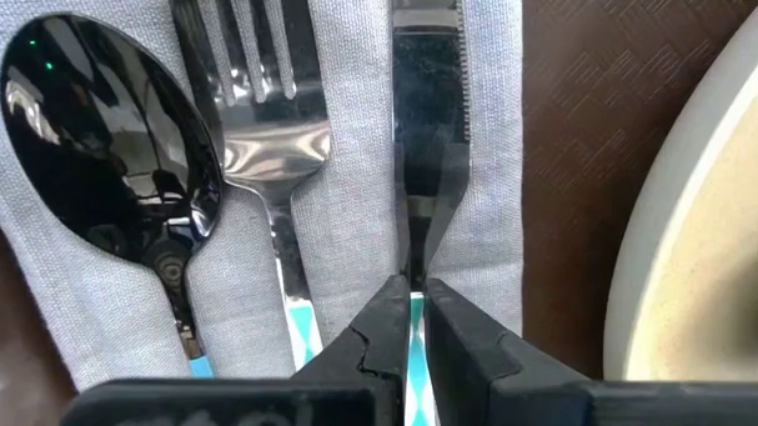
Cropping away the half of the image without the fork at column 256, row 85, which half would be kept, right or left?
Left

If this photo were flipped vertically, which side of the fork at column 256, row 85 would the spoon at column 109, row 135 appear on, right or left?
Left

